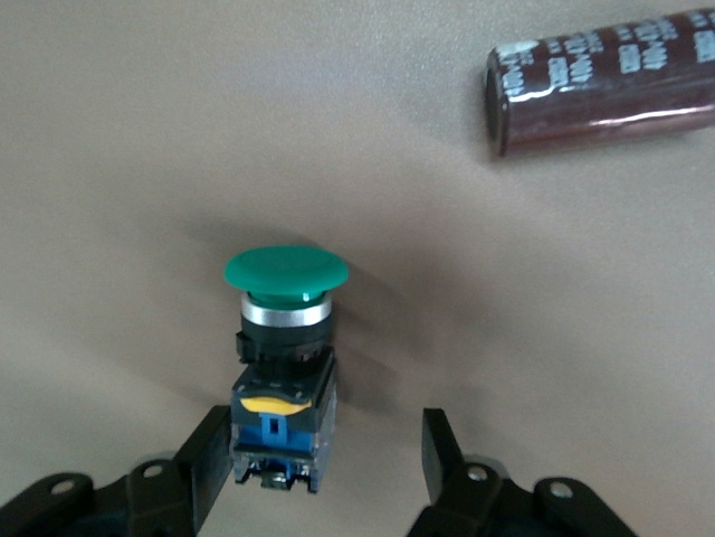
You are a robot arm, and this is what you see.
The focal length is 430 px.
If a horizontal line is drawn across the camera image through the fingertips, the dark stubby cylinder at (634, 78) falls above it.
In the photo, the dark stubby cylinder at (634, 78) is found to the right of the gripper.
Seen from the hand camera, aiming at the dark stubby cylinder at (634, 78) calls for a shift up.
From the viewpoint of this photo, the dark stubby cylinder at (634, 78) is 4.1 inches away.
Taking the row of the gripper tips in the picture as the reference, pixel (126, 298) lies above it.
